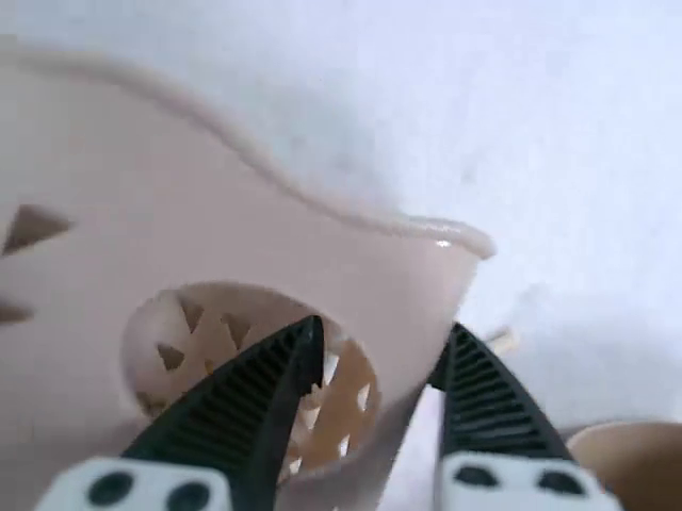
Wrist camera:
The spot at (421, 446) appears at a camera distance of 7 in.
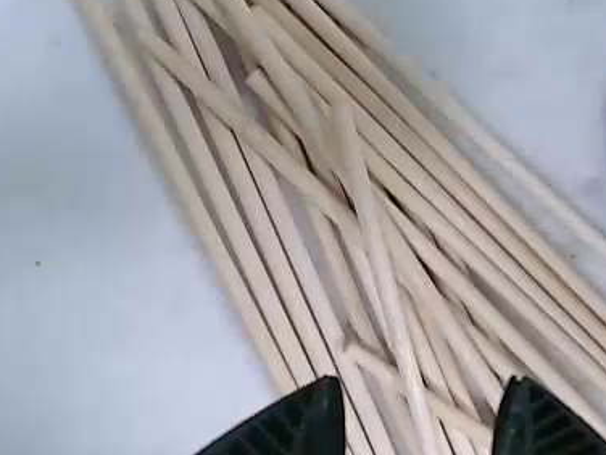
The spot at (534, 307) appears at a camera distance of 9 in.
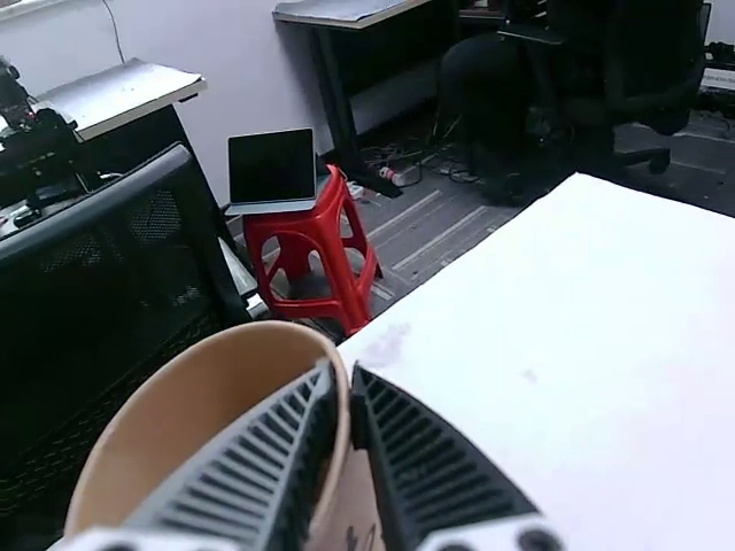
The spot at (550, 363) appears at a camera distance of 17 in.
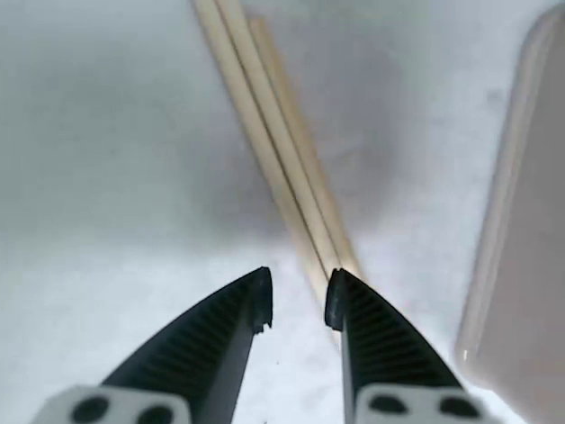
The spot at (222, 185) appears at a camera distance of 5 in.
